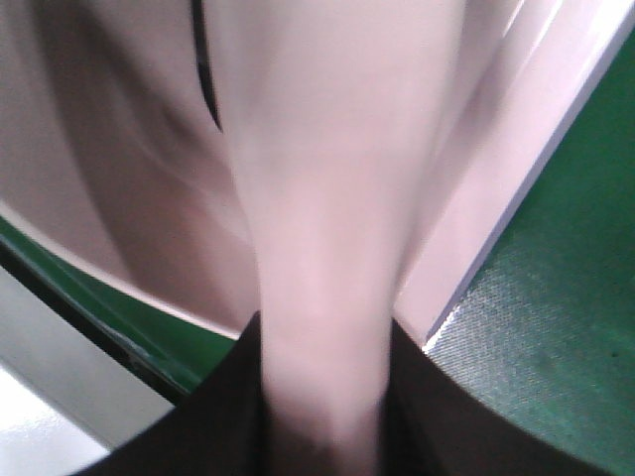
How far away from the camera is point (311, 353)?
0.090 m

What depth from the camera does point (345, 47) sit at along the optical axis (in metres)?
0.087

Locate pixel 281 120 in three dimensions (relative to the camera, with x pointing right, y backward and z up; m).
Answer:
(-0.007, -0.089, 0.018)

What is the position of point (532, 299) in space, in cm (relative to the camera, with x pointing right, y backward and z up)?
(7.8, -18.1, -2.9)

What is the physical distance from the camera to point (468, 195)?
0.551ft

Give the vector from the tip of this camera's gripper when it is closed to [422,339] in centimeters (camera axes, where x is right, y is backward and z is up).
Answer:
(3.9, -6.8, -1.5)

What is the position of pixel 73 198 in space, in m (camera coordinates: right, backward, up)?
(-0.068, -0.136, 0.006)

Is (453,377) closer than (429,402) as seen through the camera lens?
No

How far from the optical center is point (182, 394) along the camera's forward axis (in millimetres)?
189

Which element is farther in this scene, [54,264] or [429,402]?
[54,264]

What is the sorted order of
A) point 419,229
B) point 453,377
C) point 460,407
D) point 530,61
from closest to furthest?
1. point 460,407
2. point 530,61
3. point 419,229
4. point 453,377

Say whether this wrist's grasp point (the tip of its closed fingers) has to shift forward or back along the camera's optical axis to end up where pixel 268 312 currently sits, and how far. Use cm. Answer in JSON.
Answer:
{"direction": "back", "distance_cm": 2.6}

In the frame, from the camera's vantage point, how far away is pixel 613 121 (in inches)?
6.17

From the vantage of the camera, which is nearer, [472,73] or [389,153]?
[389,153]

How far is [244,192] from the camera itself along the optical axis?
9.7 cm

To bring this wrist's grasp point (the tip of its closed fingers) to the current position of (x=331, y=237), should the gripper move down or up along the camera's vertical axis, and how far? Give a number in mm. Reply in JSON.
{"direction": "up", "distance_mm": 27}

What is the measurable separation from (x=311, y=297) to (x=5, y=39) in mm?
111

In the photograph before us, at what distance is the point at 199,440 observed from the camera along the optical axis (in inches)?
2.70

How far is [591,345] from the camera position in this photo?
7.18 inches

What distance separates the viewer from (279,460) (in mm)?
91

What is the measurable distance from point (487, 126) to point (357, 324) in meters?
0.097

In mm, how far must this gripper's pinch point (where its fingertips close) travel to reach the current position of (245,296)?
46

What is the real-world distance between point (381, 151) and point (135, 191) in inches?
3.61

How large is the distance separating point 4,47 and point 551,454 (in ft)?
0.500

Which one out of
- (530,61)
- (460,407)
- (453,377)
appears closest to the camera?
(460,407)

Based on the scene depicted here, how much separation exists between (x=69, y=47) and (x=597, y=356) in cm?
20.4

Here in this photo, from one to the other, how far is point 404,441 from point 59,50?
134 millimetres
